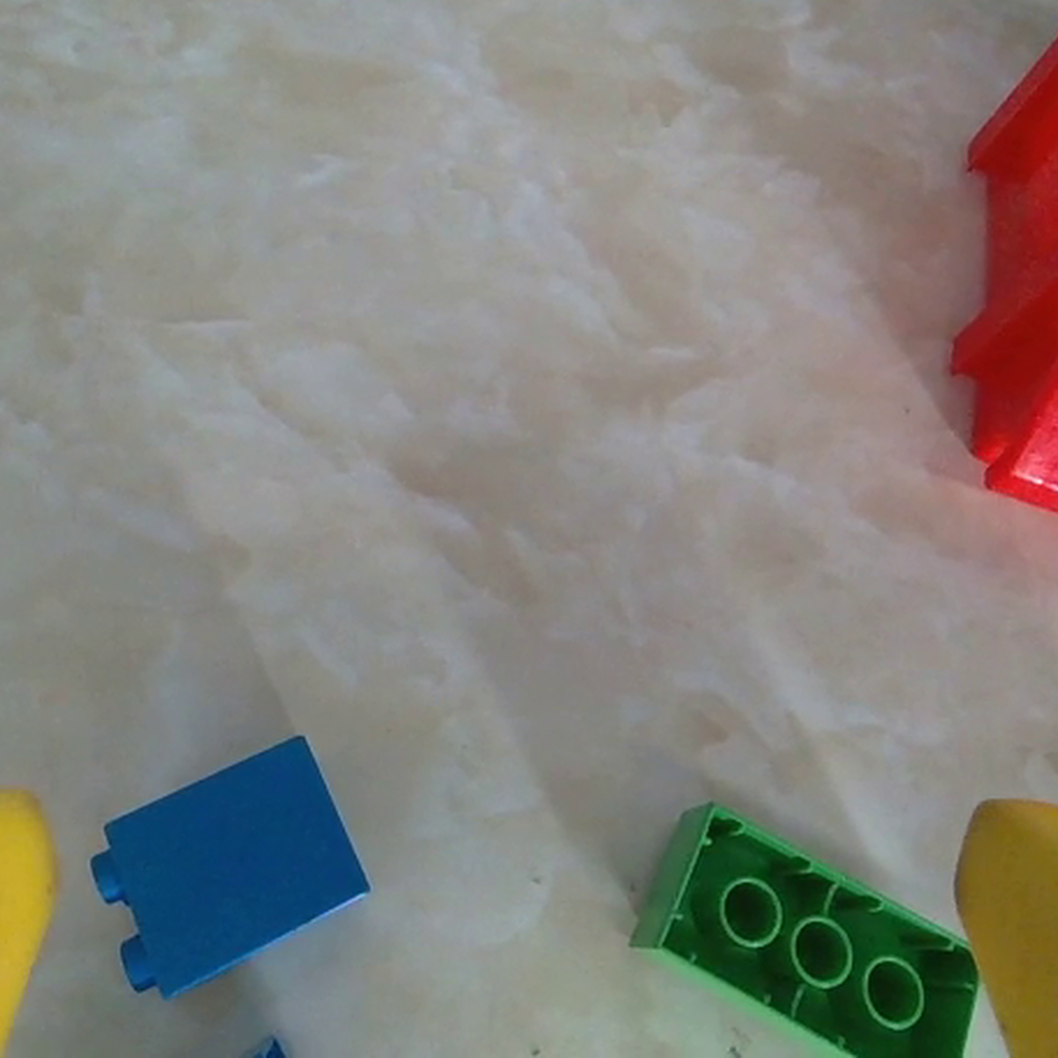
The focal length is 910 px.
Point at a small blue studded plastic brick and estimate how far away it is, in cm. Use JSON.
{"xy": [239, 860], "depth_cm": 16.2}
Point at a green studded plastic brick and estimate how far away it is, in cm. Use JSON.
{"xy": [741, 908], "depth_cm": 18.8}
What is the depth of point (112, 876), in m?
0.16
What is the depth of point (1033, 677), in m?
0.24
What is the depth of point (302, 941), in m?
0.19
